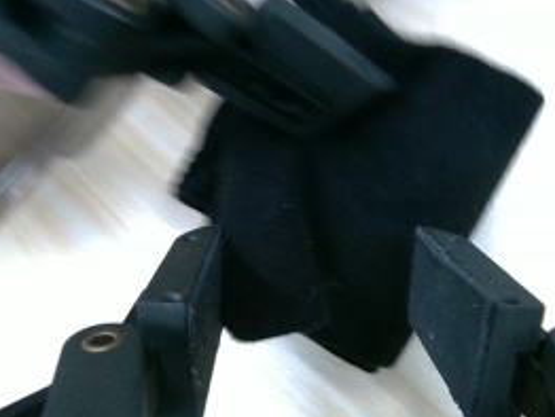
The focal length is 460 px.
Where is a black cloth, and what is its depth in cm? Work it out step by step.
Position in the image: (318, 200)
Endpoints: (261, 337), (411, 45)
Size in the image = sqrt((411 - 261)**2 + (337 - 45)**2) = 328 px
Real size ~ 6.6 cm
Distance from the camera = focal length * real size / size in the image = 460 * 6.6 / 328 = 9.3 cm
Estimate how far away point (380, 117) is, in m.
0.10
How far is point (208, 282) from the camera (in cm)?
7.9
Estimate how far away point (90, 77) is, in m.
0.07
